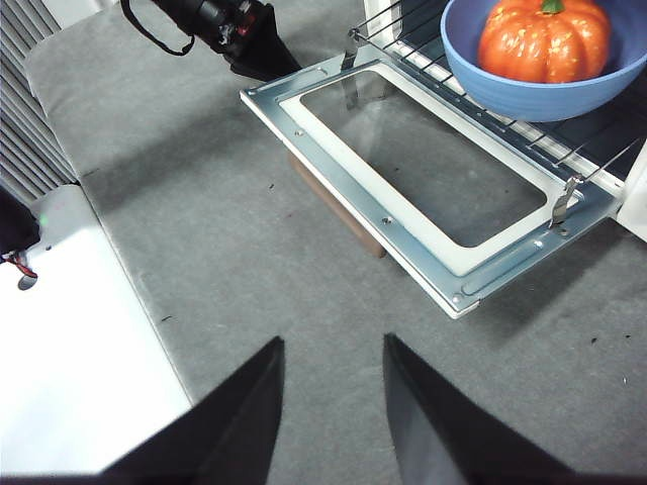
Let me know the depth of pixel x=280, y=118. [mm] 364 mm
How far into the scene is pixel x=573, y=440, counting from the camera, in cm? 29.1 cm
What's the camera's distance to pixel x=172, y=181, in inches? 18.8 in
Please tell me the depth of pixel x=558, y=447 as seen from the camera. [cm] 29.0 cm
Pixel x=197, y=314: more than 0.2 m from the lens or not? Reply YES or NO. YES
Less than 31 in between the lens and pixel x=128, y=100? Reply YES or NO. YES
